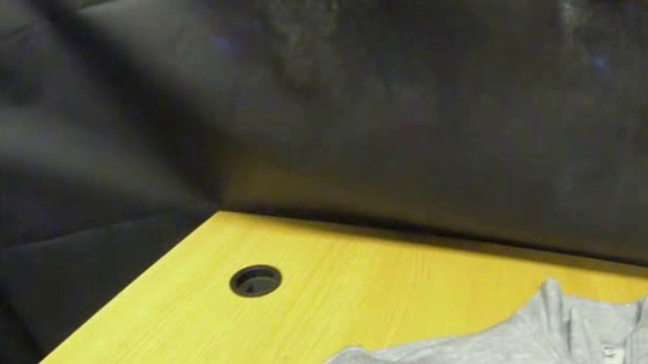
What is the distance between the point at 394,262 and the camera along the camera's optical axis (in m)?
0.360

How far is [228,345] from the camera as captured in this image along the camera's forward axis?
0.878 feet

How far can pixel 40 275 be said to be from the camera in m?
0.457

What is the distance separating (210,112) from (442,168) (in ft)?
0.783

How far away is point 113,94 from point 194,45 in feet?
0.404

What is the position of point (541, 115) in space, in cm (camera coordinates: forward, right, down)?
(30.7, 19.5, -7.8)

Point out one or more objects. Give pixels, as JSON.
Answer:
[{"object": "zip collar", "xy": [610, 348]}]

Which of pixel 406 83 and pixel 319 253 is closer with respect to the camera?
pixel 406 83

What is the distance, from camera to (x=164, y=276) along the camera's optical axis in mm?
365

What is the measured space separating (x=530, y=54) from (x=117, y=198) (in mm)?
487

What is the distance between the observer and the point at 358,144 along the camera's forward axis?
0.370 m

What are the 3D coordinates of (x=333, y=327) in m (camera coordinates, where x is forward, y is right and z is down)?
(0.285, 0.009, 0.129)

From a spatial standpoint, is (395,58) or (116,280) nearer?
(395,58)

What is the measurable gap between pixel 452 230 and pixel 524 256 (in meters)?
0.084

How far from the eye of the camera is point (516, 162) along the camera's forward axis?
0.330m

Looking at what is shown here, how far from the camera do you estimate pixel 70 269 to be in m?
0.461

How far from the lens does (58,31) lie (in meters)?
0.349

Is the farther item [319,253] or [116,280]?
[116,280]
